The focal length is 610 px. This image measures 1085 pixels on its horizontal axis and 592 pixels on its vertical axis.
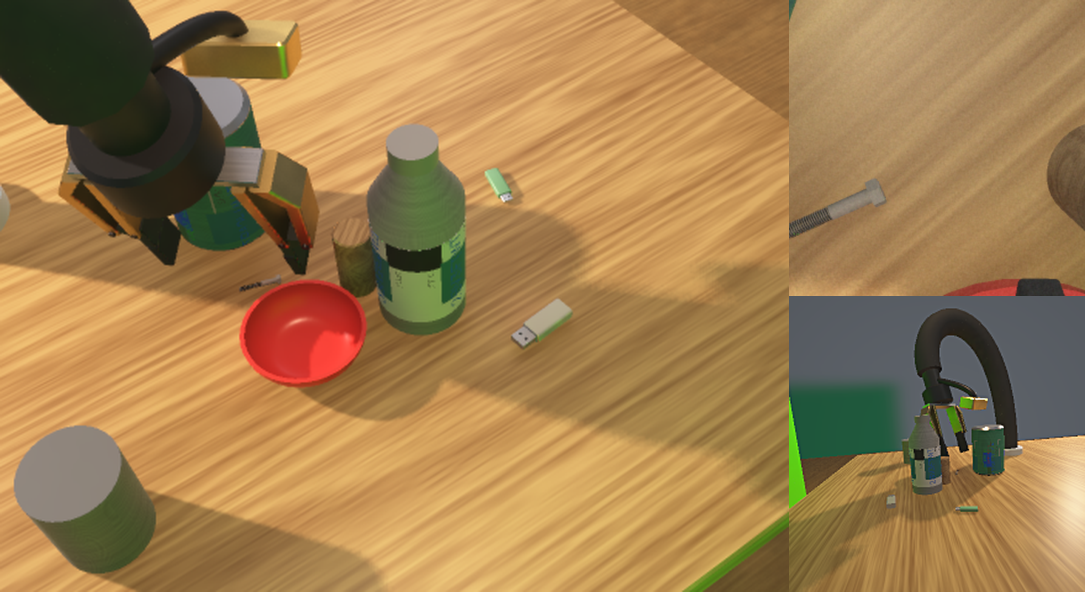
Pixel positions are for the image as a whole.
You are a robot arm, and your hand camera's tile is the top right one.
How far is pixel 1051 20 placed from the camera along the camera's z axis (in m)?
0.15

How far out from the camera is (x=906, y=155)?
155 millimetres

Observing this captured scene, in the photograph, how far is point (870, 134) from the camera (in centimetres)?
15.3

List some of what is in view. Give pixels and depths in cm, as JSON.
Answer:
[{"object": "bolt", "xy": [831, 212], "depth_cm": 15.1}]

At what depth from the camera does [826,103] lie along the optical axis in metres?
0.15

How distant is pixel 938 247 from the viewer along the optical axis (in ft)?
0.53

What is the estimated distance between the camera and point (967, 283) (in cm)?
16.6
